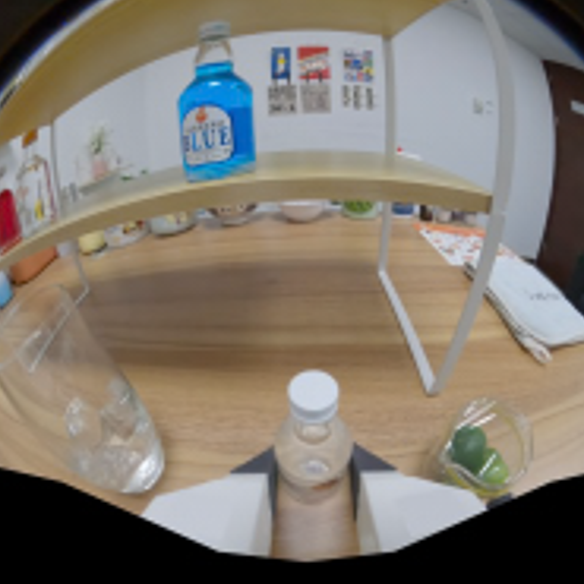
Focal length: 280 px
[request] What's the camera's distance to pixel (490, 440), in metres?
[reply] 0.107
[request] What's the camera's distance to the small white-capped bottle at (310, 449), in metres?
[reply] 0.102
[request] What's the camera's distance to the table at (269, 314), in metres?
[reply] 0.295
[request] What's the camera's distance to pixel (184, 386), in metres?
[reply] 0.215
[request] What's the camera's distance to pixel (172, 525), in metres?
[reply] 0.052
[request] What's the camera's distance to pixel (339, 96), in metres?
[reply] 1.474
